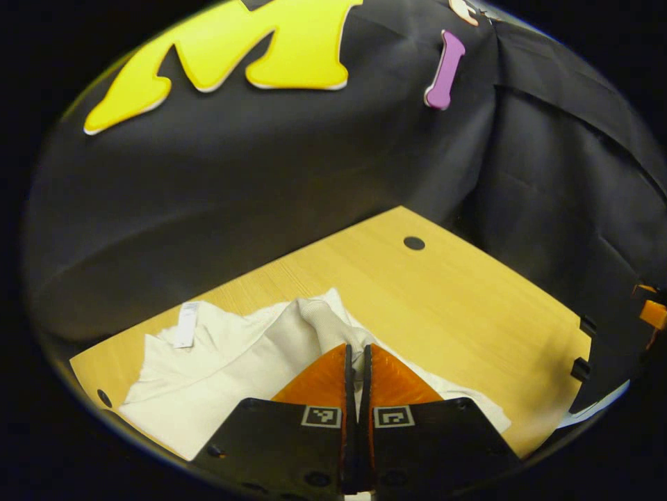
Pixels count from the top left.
which one is more distant the spot at <273, 300> or the spot at <283, 250>
the spot at <283, 250>

Determine the distance from the spot at <271, 351> to the spot at <386, 307>. A rough figure will do.
189 millimetres

Depth to the spot at <483, 127>, please. A rough figure will do.
499 millimetres

The spot at <447, 359> nearer to the lens than the spot at <386, 307>?
yes

